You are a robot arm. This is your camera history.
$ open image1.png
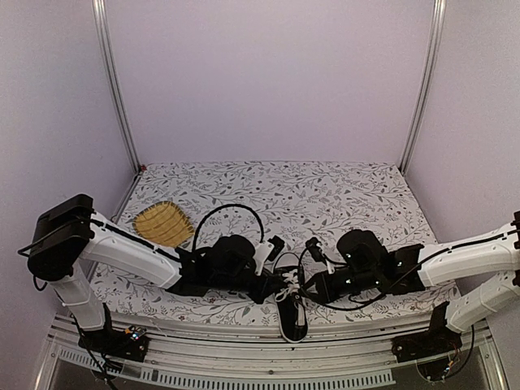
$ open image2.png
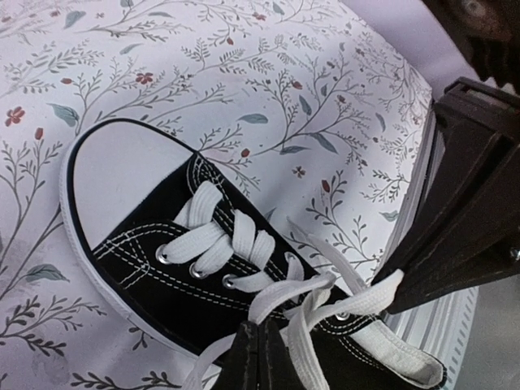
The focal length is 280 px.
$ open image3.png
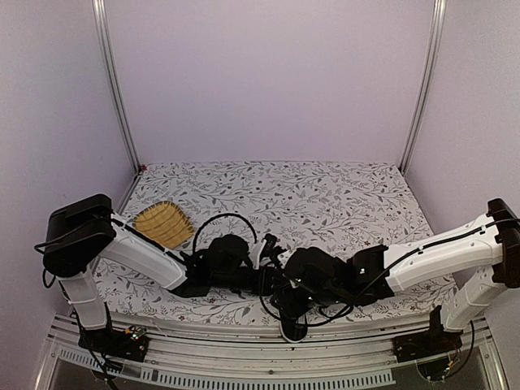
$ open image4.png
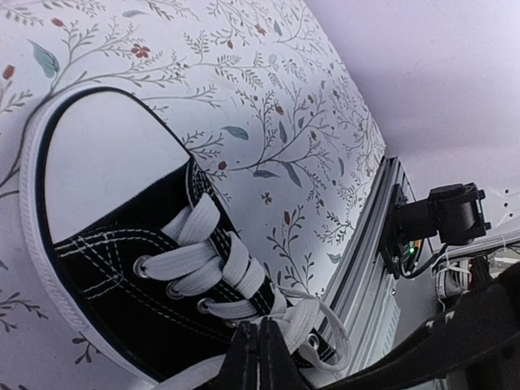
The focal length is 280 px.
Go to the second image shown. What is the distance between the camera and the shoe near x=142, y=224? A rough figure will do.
The shoe near x=142, y=224 sits about 11 cm away.

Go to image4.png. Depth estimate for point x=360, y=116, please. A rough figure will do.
Its depth is about 45 cm.

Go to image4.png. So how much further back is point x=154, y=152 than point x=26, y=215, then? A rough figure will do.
About 3 cm further away.

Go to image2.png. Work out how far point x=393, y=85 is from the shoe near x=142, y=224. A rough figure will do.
Best guess: 38 cm.

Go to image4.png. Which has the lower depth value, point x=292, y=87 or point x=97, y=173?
Going with point x=97, y=173.

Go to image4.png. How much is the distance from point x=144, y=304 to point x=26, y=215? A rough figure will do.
It's about 6 cm.

